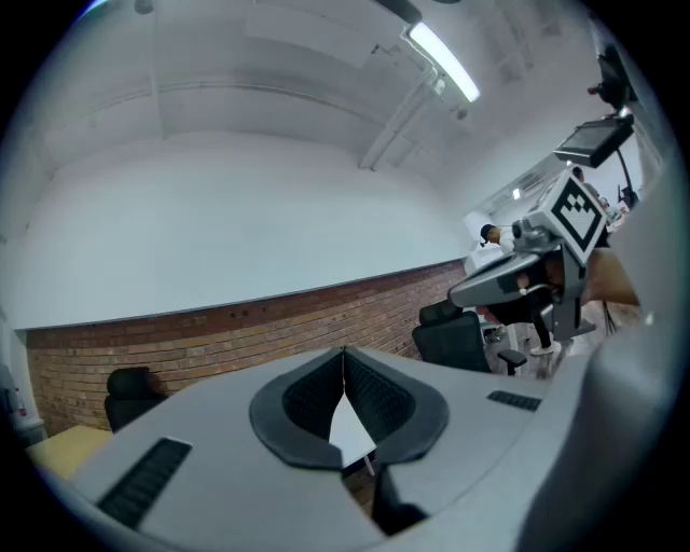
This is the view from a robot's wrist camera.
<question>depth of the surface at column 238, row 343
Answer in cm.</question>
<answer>78.5 centimetres</answer>
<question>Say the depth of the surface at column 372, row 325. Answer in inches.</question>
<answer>48.7 inches</answer>
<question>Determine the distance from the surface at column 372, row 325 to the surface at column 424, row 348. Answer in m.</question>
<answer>0.440 metres</answer>
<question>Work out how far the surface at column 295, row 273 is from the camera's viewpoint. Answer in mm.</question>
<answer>954 millimetres</answer>
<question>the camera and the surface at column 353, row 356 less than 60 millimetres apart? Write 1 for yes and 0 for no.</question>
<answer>0</answer>
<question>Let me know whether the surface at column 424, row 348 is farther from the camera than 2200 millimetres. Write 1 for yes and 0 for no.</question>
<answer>0</answer>
